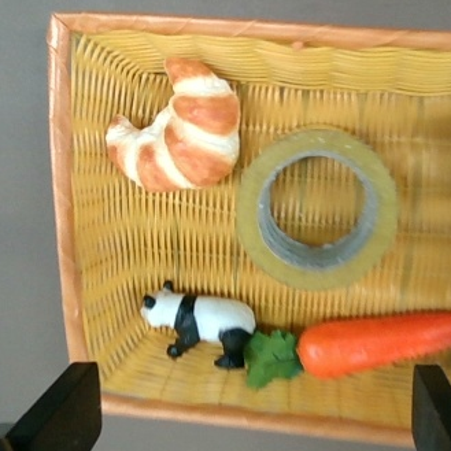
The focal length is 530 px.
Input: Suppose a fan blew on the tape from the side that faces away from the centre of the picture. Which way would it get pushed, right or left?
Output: left
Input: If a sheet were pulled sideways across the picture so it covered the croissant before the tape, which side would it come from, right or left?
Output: left
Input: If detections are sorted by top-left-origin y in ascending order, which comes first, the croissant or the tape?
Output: the croissant
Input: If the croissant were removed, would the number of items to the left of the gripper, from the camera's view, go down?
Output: yes
